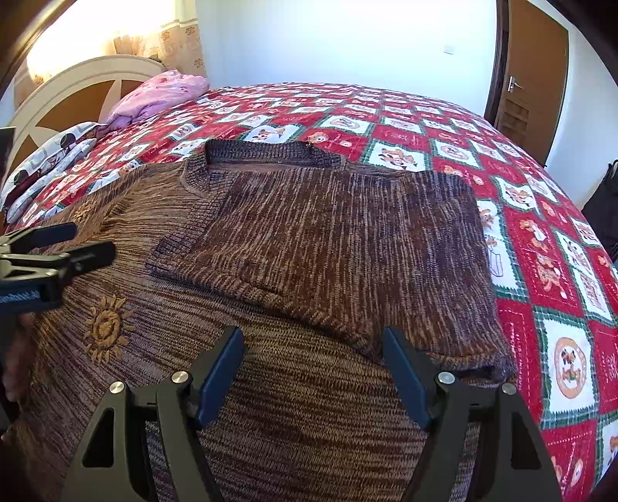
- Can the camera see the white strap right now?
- No.
- in the picture how much farther away the spot at pixel (326,160) is than the spot at pixel (339,177)
- Estimated 3.0 cm.
- Can you see the brown knit sweater?
- Yes.
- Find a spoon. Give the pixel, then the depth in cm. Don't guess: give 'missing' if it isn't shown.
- missing
